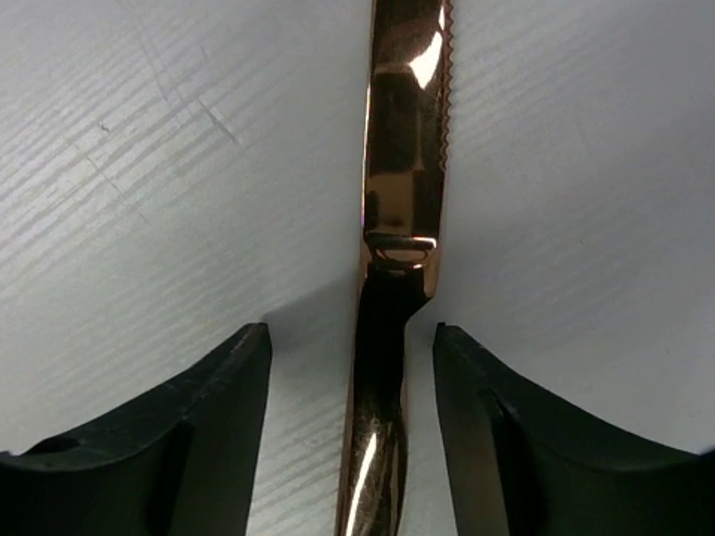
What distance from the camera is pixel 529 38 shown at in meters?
0.132

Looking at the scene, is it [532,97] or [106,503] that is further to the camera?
[532,97]

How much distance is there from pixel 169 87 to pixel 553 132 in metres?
0.090

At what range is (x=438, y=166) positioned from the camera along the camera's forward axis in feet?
0.447

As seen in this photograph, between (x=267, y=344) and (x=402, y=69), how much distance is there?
0.072 meters

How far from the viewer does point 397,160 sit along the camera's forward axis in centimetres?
13.6

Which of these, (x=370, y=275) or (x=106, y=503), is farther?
(x=370, y=275)

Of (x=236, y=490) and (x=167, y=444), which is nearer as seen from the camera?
(x=167, y=444)

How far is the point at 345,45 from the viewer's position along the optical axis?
13.2 centimetres

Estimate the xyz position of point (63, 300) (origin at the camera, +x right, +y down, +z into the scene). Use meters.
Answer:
(-0.074, 0.008, 0.147)

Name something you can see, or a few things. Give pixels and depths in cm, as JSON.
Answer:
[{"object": "copper knife", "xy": [402, 167], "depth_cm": 13.7}]

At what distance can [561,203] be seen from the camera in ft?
0.462

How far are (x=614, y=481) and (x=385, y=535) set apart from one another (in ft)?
0.421

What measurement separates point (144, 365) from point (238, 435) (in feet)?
0.167

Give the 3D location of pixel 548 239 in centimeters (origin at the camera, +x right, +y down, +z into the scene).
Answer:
(4.6, -0.7, 14.3)

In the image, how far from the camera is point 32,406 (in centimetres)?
15.4

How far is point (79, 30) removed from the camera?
13.1 cm

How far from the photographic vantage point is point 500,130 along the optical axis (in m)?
0.137
